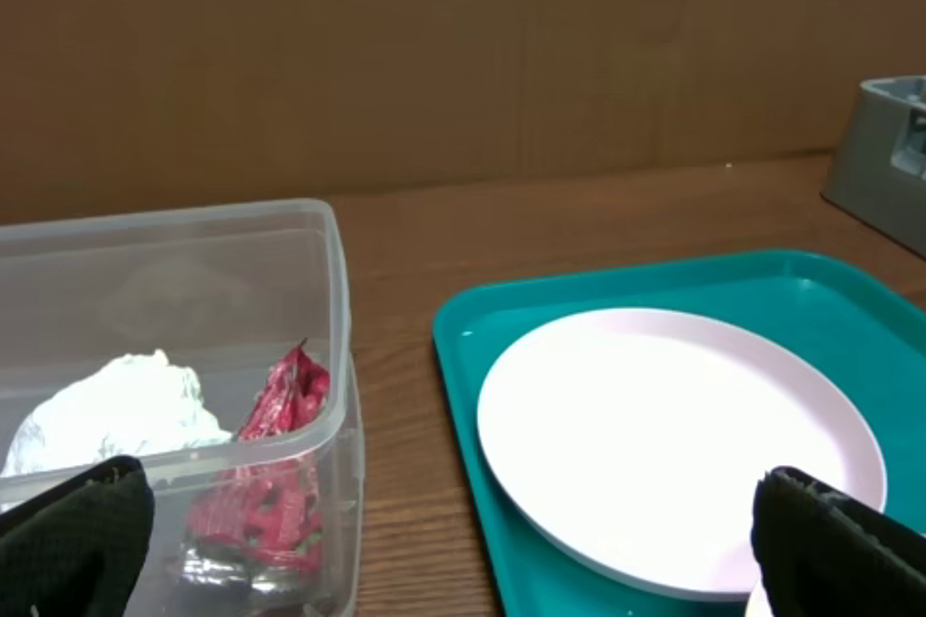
[request] How far ahead of the fingertips, in the direction they point, is the large white round plate at (x=645, y=404)?
[reply] 20.3 cm
[request] For alignment with the large white round plate at (x=645, y=404), is a rightward move of the end effector required? Write 1 for yes and 0 for no.
[reply] 1
